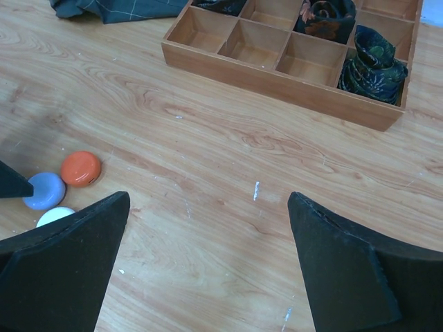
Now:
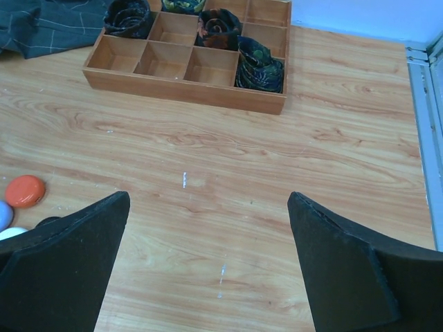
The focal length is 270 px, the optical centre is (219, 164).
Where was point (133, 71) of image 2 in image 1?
[218, 52]
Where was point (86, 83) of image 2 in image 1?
[162, 58]
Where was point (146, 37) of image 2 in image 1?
[237, 14]
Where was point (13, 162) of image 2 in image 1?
[74, 133]
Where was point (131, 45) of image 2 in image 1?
[218, 21]
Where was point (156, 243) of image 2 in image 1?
[212, 261]
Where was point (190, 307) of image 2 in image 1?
out of view
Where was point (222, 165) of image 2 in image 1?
[304, 182]
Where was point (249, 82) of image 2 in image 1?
[357, 86]
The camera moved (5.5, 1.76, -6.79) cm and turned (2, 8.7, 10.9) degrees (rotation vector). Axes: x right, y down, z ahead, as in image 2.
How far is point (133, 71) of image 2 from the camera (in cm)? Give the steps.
Match in image 1: (218, 52)
Lens distortion: small
Corrected for the turn = (218, 52) rotated by (-2, -8.7, -10.9) degrees = (157, 67)
Shift in x = 157 - 133 = 24 px
Pixels from centre = 157 - 219 = -62 px
Depth = (focal length * move right - pixels from centre * move ahead) / shift = (270 * 5.5 - (-62) * (-6.79)) / 24 = (1485 - 420.98) / 24 = 1064.02 / 24 = 44.3 cm
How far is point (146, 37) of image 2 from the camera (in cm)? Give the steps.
Match in image 1: (237, 14)
Lens distortion: small
Corrected for the turn = (237, 14) rotated by (-2, -8.7, -10.9) degrees = (169, 28)
Shift in x = 169 - 146 = 23 px
Pixels from centre = 169 - 219 = -50 px
Depth = (focal length * move right - pixels from centre * move ahead) / shift = (270 * 5.5 - (-50) * (-6.79)) / 23 = (1485 - 339.5) / 23 = 1145.5 / 23 = 49.8 cm
